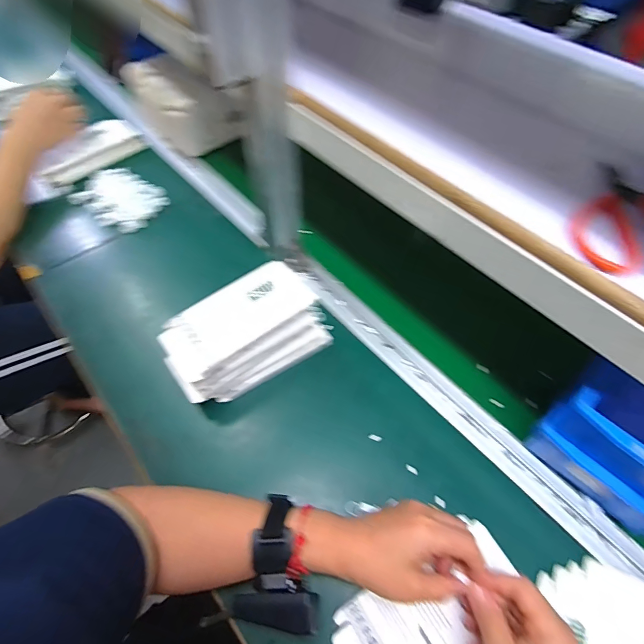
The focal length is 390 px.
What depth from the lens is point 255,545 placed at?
31.1 centimetres

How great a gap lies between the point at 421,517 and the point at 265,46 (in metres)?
0.430

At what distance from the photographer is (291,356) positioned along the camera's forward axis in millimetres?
472

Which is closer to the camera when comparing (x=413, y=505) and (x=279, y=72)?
(x=413, y=505)

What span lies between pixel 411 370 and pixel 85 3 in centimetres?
93.5

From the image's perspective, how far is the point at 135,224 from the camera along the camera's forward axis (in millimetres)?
605

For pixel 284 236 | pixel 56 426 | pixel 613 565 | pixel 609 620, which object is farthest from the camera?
pixel 56 426

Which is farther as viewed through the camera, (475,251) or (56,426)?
(56,426)

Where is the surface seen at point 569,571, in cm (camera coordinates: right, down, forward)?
(23.1, 23.3, 35.6)

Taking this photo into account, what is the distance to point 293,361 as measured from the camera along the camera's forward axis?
47.8 cm

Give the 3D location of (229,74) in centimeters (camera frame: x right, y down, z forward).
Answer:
(-8.4, -22.1, 35.4)

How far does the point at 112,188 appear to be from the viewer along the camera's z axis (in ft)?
2.071

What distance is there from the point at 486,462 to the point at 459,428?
4.4cm

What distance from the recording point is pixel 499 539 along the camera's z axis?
1.217 ft

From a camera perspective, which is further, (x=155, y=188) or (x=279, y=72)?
(x=155, y=188)

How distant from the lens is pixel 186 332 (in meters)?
0.410

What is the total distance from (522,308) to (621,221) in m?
0.320

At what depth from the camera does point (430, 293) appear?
2.197 feet

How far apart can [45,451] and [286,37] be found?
3.758 ft

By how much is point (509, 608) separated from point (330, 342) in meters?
0.310

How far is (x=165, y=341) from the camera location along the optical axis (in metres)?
0.416

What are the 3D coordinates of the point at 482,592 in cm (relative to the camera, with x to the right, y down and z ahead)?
(13.2, 22.3, 31.3)

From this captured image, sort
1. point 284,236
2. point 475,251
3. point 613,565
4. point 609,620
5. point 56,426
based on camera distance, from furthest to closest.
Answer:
point 56,426 → point 475,251 → point 284,236 → point 613,565 → point 609,620
